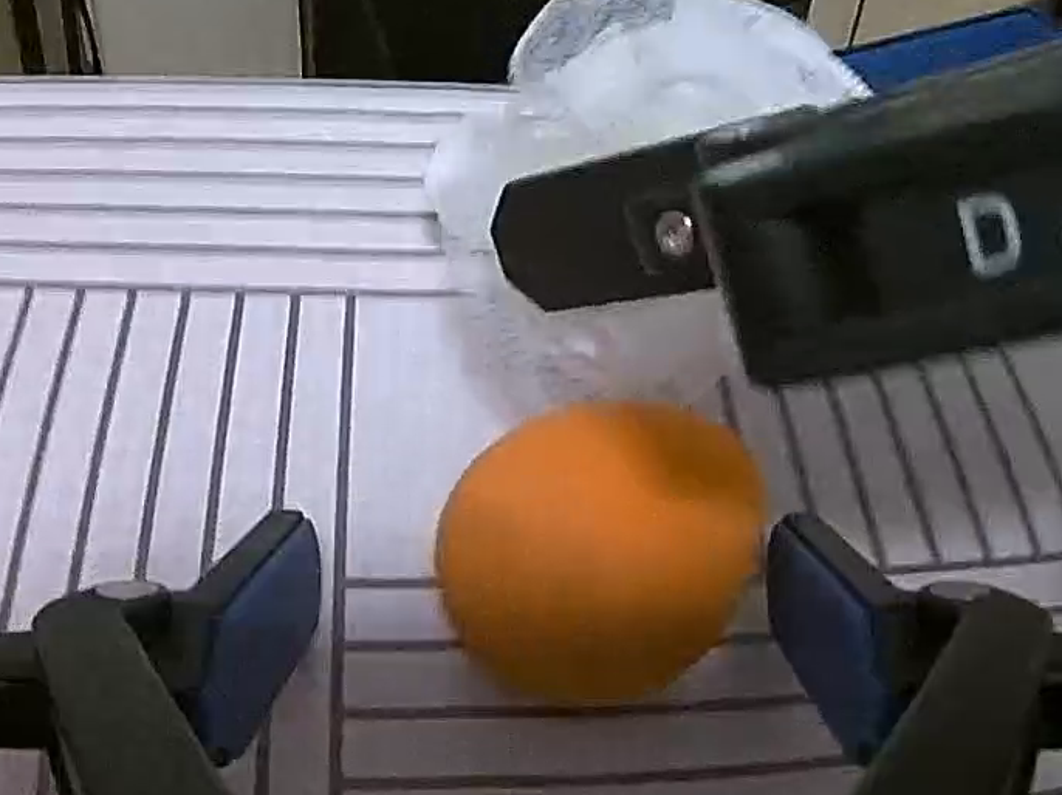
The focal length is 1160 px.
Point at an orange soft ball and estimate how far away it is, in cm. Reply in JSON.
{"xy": [601, 543], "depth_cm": 13.7}
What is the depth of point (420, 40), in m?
0.75
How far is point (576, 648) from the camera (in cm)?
13.9
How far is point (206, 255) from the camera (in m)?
0.21
